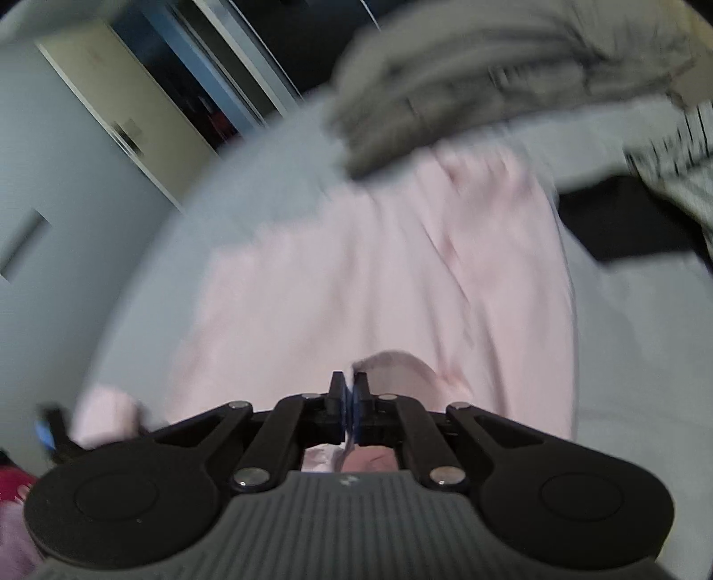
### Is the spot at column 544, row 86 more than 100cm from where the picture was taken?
No.

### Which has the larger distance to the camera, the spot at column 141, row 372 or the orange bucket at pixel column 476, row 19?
Not found.

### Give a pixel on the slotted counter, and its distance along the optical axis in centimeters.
Can't see any slotted counter.

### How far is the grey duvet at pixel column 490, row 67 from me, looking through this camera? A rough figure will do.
Roughly 45cm.

